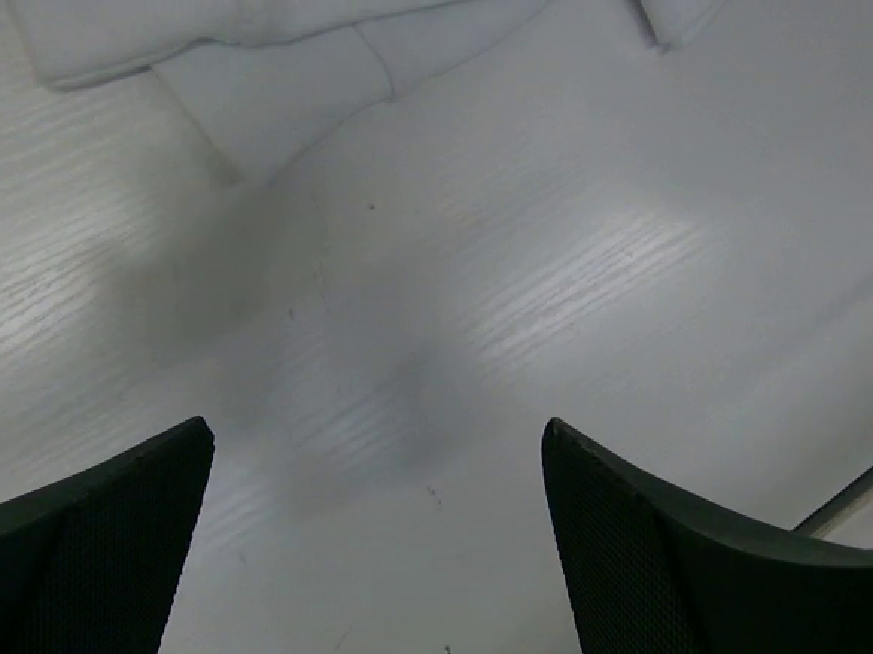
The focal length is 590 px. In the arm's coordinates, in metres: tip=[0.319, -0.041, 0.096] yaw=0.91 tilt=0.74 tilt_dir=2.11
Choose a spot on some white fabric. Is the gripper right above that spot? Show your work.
White fabric: at (265, 103)
Spot straight below the gripper: (313, 364)
Error right in the image ~ -0.015 m
Error up in the image ~ 0.093 m
Image right, in the arm's axes = (cos(yaw), sin(yaw)) = (cos(0.91), sin(0.91)) = (0.614, 0.790)
Image up, in the arm's axes = (-sin(yaw), cos(yaw)) = (-0.790, 0.614)
Move = error right * image right + error up * image up = -0.015 * (0.614, 0.790) + 0.093 * (-0.790, 0.614) = (-0.083, 0.045) m
Target = tip + move = (0.319, -0.041) + (-0.083, 0.045) = (0.236, 0.004) m
Distance to move = sqrt((-0.083)**2 + 0.045**2) = 0.094 m
Lined up (within 0.02 m)? 0.094 >= 0.02, so no
